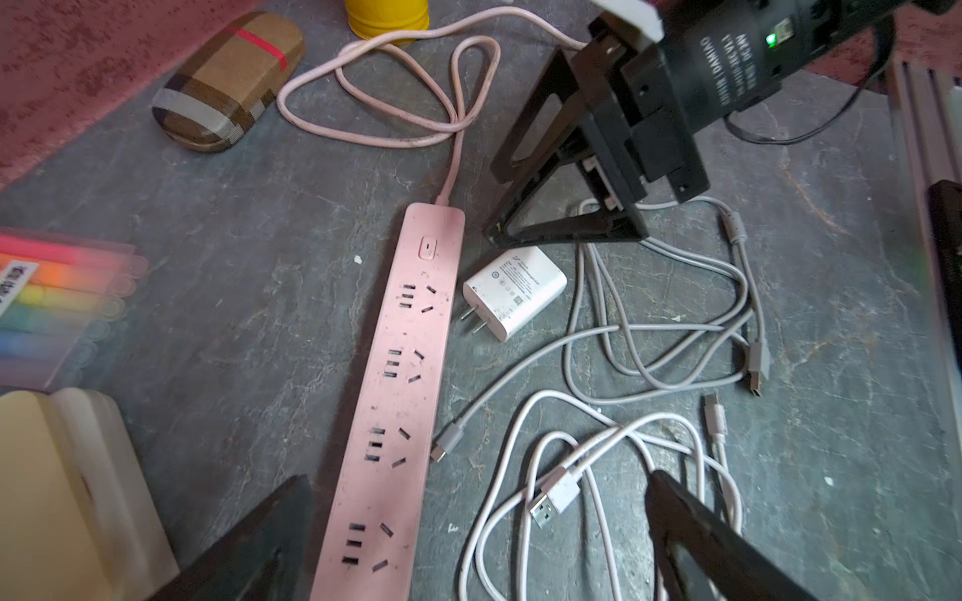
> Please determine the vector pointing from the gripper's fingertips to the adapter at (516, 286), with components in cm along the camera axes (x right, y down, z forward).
(2.7, -5.8, 13.6)
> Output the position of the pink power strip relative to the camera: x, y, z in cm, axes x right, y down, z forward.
(-5.4, 12.1, 16.3)
